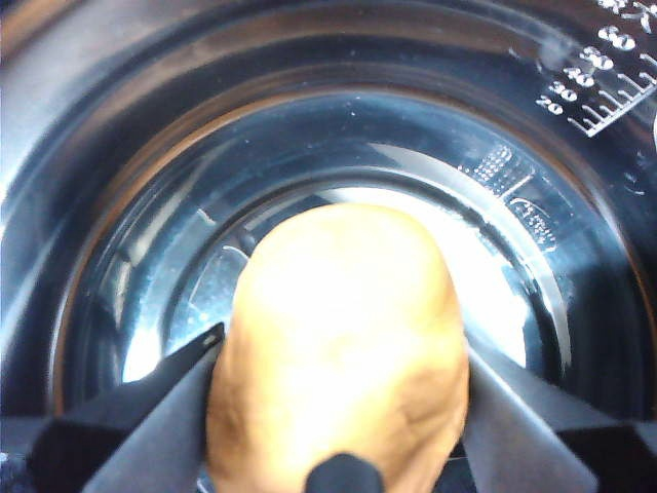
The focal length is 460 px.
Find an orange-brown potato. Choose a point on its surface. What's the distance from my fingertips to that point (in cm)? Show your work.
Where the fingertips would meet: at (336, 334), depth ~ 13.4 cm
Orange-brown potato: at (343, 358), depth ~ 9.4 cm
Forward = object depth - fingertip depth = 9.4 - 13.4 = -4.0 cm
Right of the fingertips ~ 0.1 cm
Down from the fingertips ~ -0.3 cm
Distance = sqrt(forward**2 + right**2 + down**2) = sqrt((-4.0)**2 + 0.1**2 + (-0.3)**2) = 4.0 cm
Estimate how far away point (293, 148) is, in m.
0.170
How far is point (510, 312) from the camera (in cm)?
17.7
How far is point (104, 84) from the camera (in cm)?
11.9
